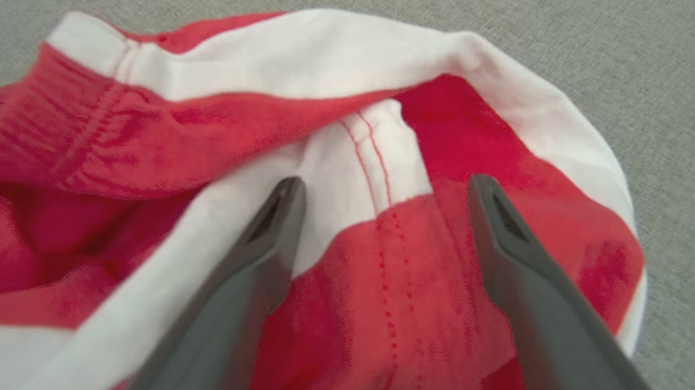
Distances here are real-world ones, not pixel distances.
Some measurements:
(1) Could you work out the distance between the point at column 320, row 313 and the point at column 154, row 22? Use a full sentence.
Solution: Measured point to point, the point at column 320, row 313 and the point at column 154, row 22 are 163mm apart.
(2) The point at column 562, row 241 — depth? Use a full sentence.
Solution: Along the camera's viewing axis, the point at column 562, row 241 is 109mm out.
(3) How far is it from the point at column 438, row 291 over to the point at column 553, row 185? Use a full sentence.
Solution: The point at column 438, row 291 and the point at column 553, row 185 are 59mm apart.
